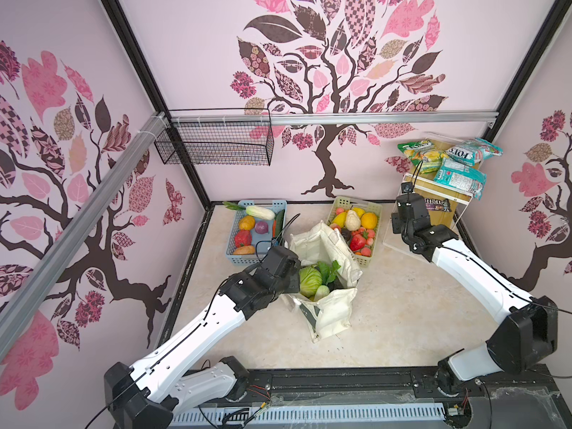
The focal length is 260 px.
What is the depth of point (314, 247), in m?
0.92
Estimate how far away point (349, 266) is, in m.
0.80
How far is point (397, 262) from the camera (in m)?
1.04
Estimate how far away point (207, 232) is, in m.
1.13
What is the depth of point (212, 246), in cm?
106.2
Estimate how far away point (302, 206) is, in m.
1.23
